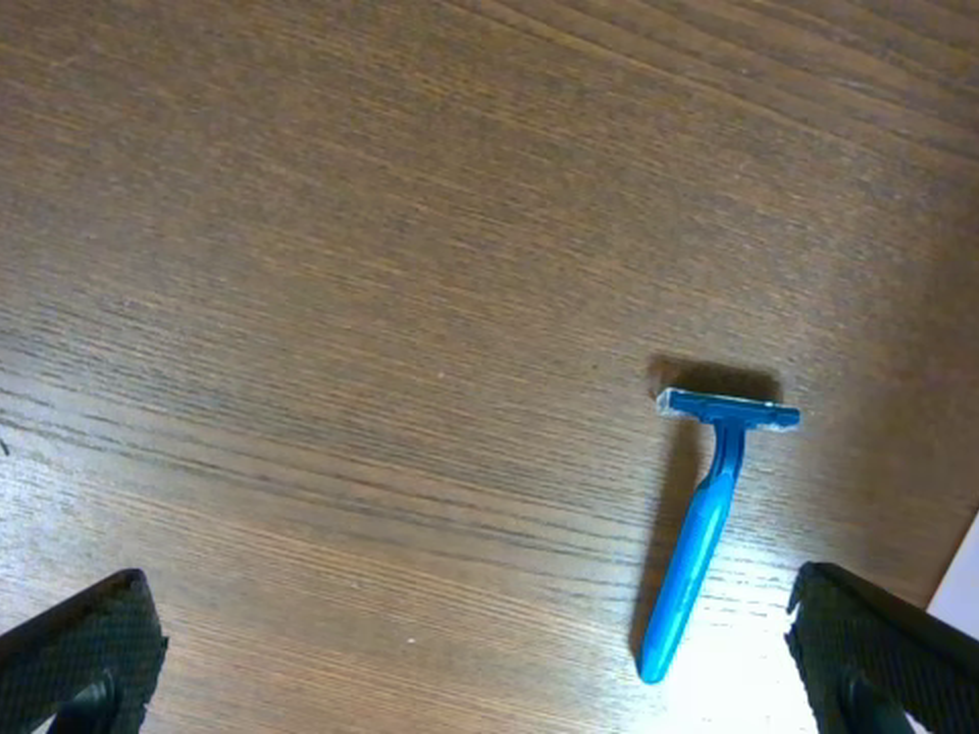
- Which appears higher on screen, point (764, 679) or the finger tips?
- the finger tips
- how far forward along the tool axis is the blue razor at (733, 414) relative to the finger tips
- ~10.7cm
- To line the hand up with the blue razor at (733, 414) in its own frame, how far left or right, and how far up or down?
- 7.8cm to the right and 3.0cm down
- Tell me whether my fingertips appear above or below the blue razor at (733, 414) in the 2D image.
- below
